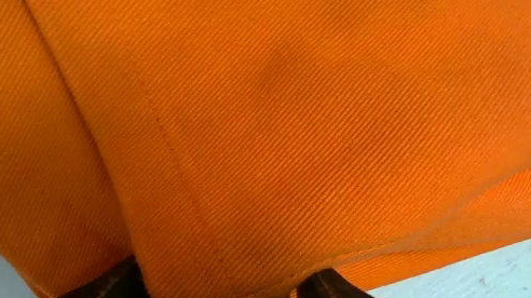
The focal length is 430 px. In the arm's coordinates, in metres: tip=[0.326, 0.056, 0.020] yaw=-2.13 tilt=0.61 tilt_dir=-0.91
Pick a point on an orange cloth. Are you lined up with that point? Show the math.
Orange cloth: pixel (248, 121)
Spot straight below the gripper: (223, 260)
Gap right in the image ≈ 0.004 m
Gap up in the image ≈ 0.050 m
Image right, in the arm's axes = (cos(yaw), sin(yaw)) = (cos(-2.13), sin(-2.13)) = (-0.531, -0.848)
Image up, in the arm's axes = (-sin(yaw), cos(yaw)) = (0.848, -0.531)
Move = gap right · image right + gap up · image up = 0.004 · (-0.531, -0.848) + 0.050 · (0.848, -0.531) = (0.040, -0.030) m
New position = tip + move = (0.326, 0.056) + (0.040, -0.030) = (0.366, 0.026) m
Length of the move = √(0.040² + (-0.030)²) = 0.050 m
Lined up (within 0.02 m)? 0.050 ≥ 0.02, so no
